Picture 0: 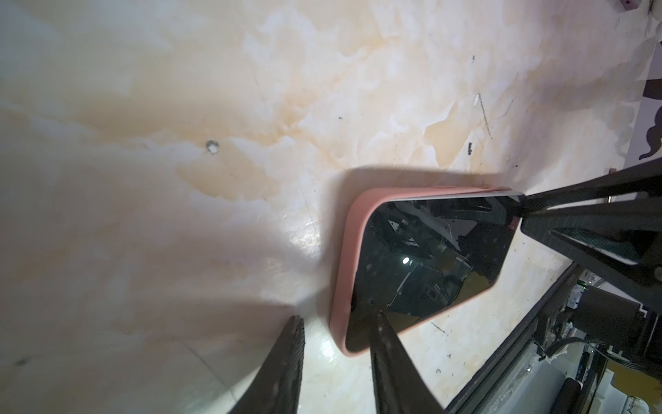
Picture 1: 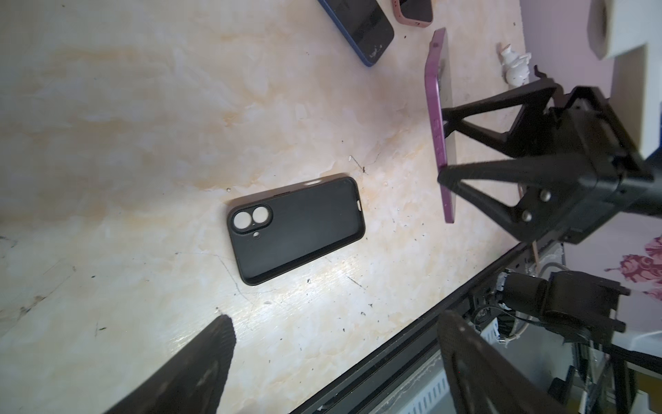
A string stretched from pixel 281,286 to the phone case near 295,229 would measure 58 millimetres.
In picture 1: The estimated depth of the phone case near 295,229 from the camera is 248 millimetres.
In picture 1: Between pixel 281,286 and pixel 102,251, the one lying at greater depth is pixel 281,286.
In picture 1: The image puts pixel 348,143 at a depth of 285 millimetres.
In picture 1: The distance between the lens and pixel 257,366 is 229 millimetres.
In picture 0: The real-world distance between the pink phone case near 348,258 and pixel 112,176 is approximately 77 millimetres.
